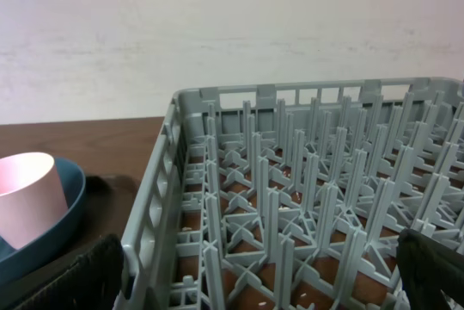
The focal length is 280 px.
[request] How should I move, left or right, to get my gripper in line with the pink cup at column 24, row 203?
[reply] left
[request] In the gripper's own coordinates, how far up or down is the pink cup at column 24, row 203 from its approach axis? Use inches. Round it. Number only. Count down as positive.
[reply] 3
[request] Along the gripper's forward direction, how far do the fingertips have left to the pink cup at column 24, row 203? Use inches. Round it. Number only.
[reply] 5
